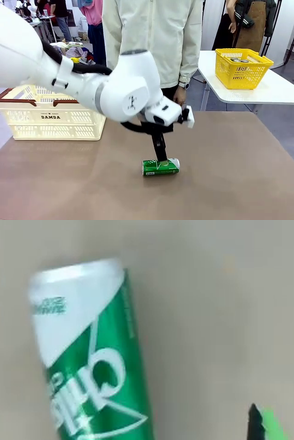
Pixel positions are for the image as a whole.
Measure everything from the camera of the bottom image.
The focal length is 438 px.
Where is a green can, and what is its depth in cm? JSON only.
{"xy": [90, 386], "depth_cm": 20.4}
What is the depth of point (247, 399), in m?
0.26
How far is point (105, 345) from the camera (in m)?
0.20
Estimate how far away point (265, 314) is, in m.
0.25
